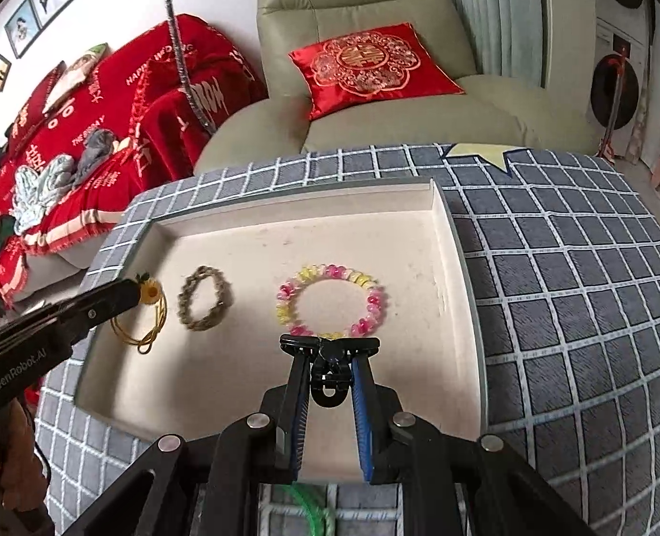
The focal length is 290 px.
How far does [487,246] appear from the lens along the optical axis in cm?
21.0

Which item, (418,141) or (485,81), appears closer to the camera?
(418,141)

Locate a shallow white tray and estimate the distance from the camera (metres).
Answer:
(460,262), 0.168 metres

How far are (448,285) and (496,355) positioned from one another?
0.191ft

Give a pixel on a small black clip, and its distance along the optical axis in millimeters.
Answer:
(331,347), 120 millimeters

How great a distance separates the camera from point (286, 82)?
0.88 m

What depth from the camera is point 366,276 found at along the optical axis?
20.6 cm

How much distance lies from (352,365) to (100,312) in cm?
14.1

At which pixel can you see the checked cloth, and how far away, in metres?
(574, 300), 0.163 metres

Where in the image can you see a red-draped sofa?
(98,124)

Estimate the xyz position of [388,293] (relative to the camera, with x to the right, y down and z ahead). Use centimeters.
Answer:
(4.0, 1.7, 19.9)

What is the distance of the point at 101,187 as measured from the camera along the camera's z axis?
816 millimetres

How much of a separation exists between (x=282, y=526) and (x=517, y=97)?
2.930 feet

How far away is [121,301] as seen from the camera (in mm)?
142

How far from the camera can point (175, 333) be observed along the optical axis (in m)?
0.21

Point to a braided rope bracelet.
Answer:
(205, 300)

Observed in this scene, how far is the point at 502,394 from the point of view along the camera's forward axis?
141mm

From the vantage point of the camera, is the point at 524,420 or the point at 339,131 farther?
the point at 339,131

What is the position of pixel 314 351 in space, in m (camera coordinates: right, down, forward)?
(-0.007, 0.035, 0.120)

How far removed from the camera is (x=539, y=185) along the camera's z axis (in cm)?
24.5

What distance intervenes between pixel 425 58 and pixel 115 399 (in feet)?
3.21

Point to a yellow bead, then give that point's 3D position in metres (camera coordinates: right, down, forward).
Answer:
(151, 291), at (-0.117, 0.014, 0.166)
